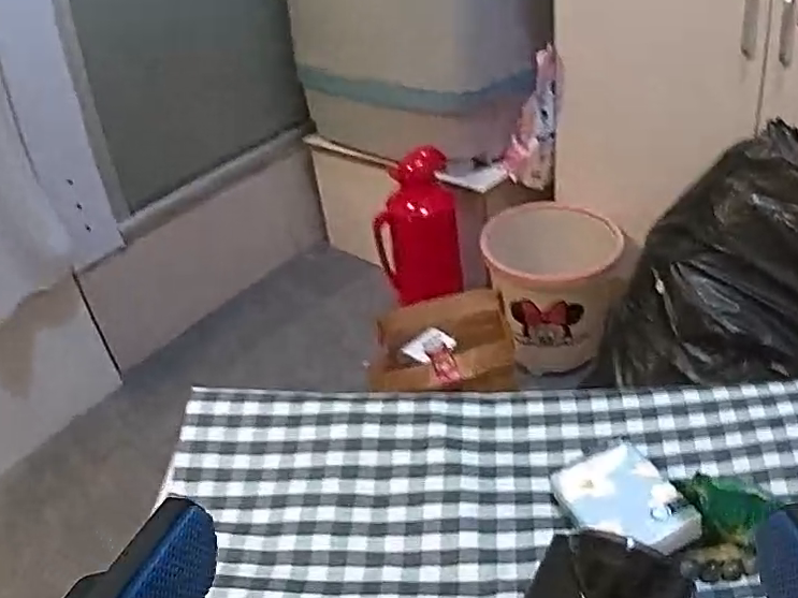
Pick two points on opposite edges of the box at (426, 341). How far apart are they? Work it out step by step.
True span ≈ 18.1 cm
Opposite edges: (378, 343), (511, 340)
Span in pixels = √((511 − 378)² + (343 − 340)²) = 133 px
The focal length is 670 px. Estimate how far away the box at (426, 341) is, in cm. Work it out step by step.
Depth = focal length × true span / span in pixels = 670 × 18.1 / 133 = 91.2 cm
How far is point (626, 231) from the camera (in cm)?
112.4
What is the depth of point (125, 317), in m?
1.18
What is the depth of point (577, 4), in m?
0.94
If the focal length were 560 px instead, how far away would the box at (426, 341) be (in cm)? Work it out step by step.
Depth = focal length × true span / span in pixels = 560 × 18.1 / 133 = 76.2 cm
